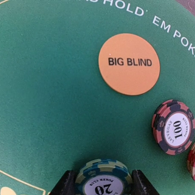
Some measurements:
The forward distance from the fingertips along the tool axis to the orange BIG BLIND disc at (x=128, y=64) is 42 mm.
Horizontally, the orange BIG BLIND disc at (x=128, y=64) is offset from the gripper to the right.
